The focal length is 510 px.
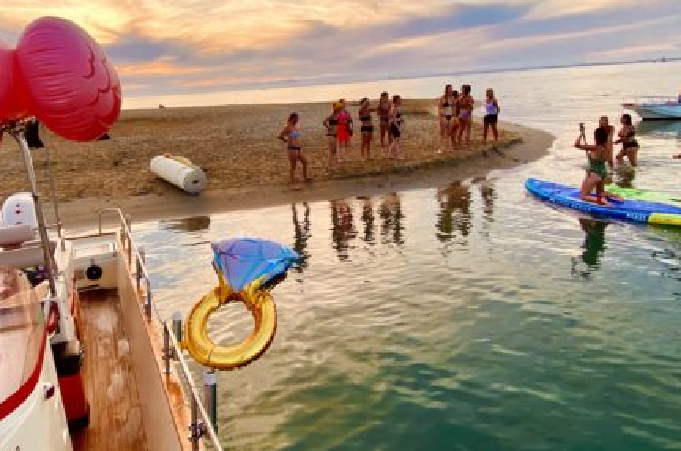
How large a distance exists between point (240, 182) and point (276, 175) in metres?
1.62

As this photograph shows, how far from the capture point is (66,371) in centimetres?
534

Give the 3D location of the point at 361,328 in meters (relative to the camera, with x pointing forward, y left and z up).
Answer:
(9.10, -0.30, -1.76)

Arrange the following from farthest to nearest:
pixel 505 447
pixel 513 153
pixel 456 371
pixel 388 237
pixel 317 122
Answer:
pixel 317 122, pixel 513 153, pixel 388 237, pixel 456 371, pixel 505 447

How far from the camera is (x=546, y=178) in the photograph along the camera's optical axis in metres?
21.3

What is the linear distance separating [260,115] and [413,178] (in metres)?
31.9

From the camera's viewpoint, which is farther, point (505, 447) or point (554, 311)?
point (554, 311)

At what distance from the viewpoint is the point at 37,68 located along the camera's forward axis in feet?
9.11

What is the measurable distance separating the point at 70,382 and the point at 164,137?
96.6ft

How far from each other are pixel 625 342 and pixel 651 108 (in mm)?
36805

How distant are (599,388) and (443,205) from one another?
10080 mm

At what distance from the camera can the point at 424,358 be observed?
27.0ft

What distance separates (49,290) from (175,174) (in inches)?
542

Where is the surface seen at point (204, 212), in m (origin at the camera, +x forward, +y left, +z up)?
(16.76, 4.68, 0.48)

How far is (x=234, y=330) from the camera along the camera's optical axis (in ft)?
29.2

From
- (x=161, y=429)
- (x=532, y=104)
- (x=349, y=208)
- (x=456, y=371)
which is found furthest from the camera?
(x=532, y=104)

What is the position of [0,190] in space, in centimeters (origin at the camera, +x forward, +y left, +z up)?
(1842, 1335, 139)

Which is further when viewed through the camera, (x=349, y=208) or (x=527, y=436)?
(x=349, y=208)

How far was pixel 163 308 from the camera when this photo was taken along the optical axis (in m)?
9.64

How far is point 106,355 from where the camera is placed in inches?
287

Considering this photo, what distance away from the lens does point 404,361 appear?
8.13 metres

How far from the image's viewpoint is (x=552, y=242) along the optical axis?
44.4 feet

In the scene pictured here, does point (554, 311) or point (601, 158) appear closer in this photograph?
point (554, 311)
